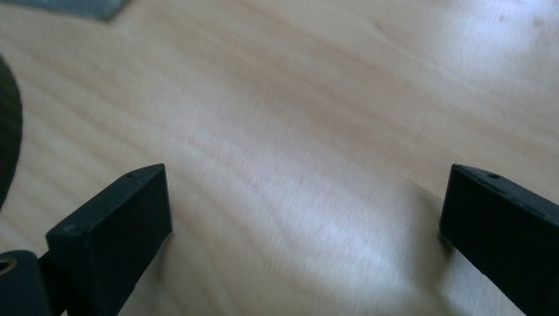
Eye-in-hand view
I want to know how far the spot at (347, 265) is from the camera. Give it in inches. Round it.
Roughly 4 in

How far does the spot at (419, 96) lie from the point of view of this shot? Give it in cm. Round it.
Roughly 12 cm

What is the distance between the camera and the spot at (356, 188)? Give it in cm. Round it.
Roughly 10 cm

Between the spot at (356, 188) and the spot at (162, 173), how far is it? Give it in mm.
Roughly 66 mm

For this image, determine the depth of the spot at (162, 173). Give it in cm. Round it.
Roughly 8 cm

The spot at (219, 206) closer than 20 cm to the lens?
Yep

